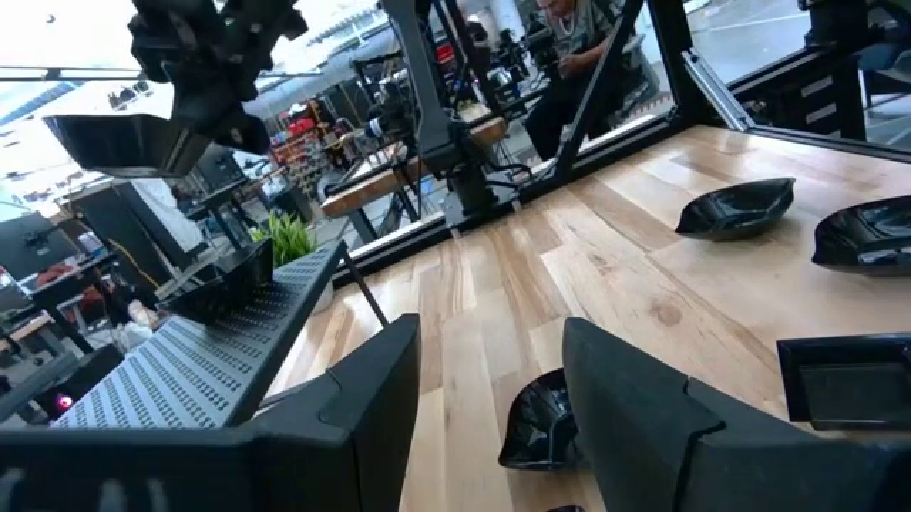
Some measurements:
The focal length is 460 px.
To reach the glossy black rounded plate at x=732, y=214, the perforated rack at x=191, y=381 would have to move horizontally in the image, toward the right.
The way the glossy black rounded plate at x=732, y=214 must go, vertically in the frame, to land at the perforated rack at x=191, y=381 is down.
